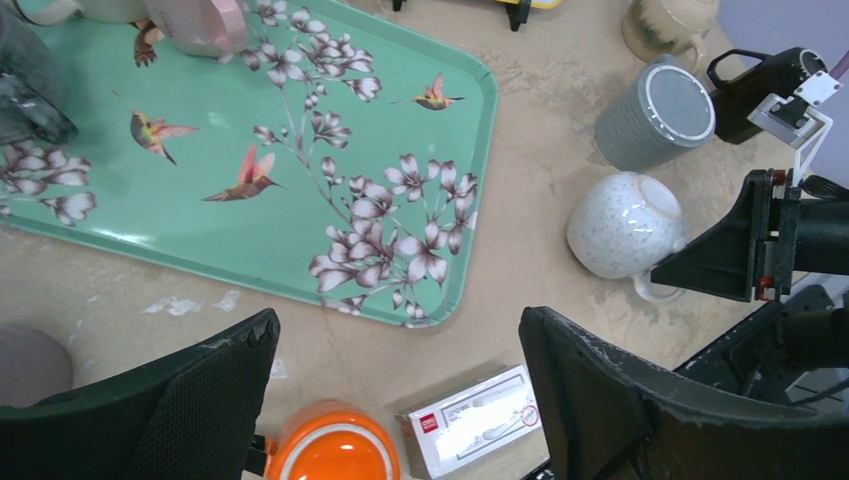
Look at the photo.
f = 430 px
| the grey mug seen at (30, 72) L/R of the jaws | Left |
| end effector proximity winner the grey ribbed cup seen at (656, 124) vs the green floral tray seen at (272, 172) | The green floral tray |
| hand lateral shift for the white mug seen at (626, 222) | Right 18.5 centimeters |
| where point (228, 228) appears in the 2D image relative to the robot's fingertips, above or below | Above |
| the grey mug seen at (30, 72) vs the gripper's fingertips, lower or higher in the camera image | Higher |
